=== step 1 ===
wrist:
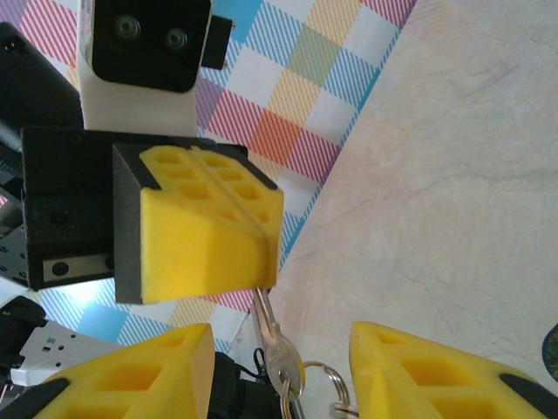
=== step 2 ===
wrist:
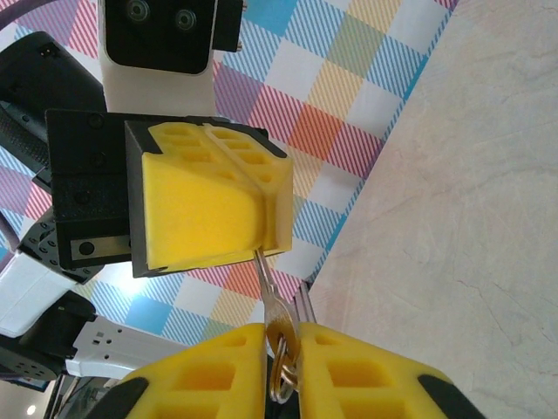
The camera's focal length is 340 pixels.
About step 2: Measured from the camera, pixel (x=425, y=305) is 37.0 cm away.
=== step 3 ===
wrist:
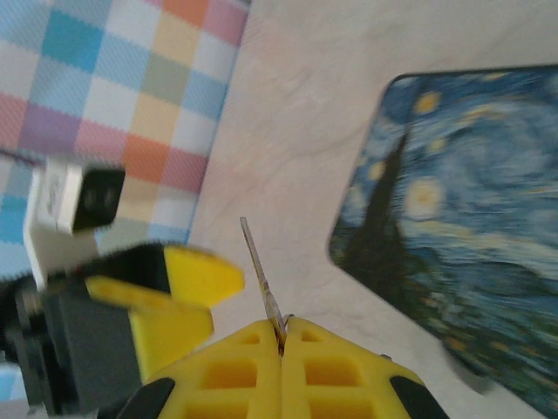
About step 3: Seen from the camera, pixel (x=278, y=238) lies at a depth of 43.3 cm.
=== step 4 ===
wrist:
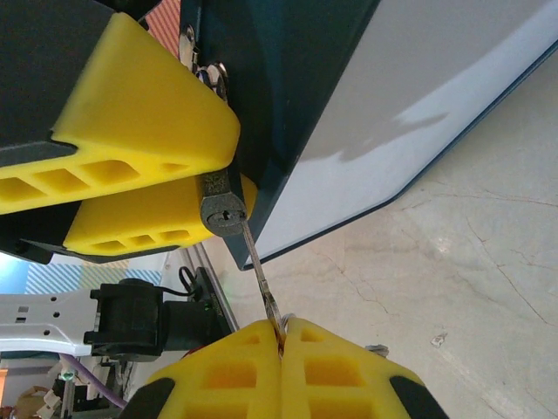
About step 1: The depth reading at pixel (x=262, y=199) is 11.5 cm.
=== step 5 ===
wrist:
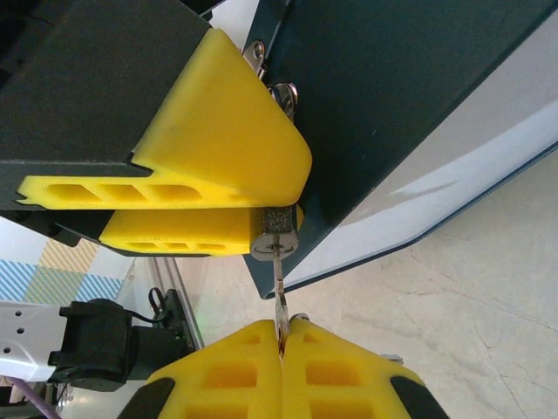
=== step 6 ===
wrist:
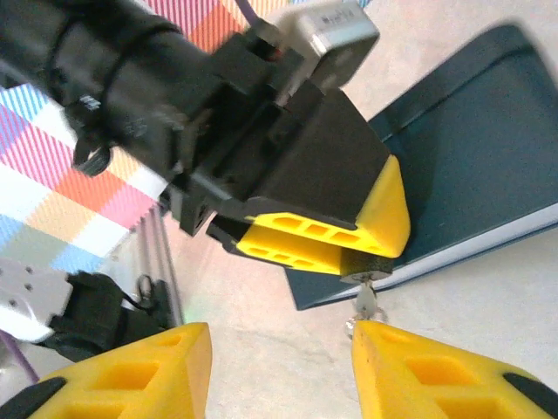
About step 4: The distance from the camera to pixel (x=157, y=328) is 39.8 cm.
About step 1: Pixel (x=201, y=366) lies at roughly 7.9 cm from the camera.
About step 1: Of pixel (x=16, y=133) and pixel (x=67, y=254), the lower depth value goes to pixel (x=67, y=254).
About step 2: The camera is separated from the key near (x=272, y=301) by 9.1 cm.
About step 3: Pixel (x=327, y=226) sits 35.7 cm from the camera.
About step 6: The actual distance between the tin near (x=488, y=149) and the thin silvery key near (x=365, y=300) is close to 8.0 cm.
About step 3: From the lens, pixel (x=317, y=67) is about 44.1 cm away.
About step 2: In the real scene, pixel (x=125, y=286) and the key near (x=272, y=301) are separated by 76.0 cm, point to point.
